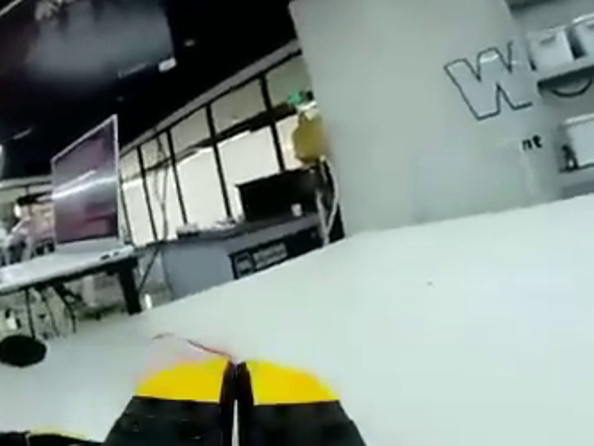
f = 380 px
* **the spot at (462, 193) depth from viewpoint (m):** 1.30
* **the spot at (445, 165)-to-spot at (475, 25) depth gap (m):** 0.91
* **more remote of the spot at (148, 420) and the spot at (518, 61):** spot at (518, 61)
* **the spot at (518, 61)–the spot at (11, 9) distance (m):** 2.80
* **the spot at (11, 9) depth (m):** 0.59
